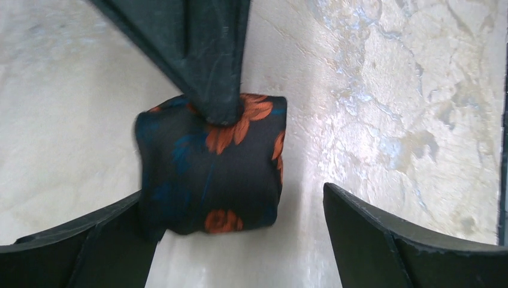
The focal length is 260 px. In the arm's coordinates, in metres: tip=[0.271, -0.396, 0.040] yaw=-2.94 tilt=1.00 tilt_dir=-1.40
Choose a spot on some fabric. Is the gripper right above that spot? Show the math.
Fabric: pixel (212, 176)
Spot straight below the gripper: (244, 187)
Error right in the picture ≈ -0.013 m
Error up in the picture ≈ 0.005 m
Picture right, in the arm's axes = (cos(yaw), sin(yaw)) = (cos(-2.94), sin(-2.94)) = (-0.980, -0.200)
Picture up, in the arm's axes = (-sin(yaw), cos(yaw)) = (0.200, -0.980)
Move = error right × picture right + error up × picture up = -0.013 × (-0.980, -0.200) + 0.005 × (0.200, -0.980) = (0.014, -0.002) m
New position = tip + move = (0.271, -0.396) + (0.014, -0.002) = (0.285, -0.398) m
Length of the move = √(0.014² + (-0.002)²) = 0.014 m
Lined up (within 0.02 m)? 0.014 < 0.02, so yes
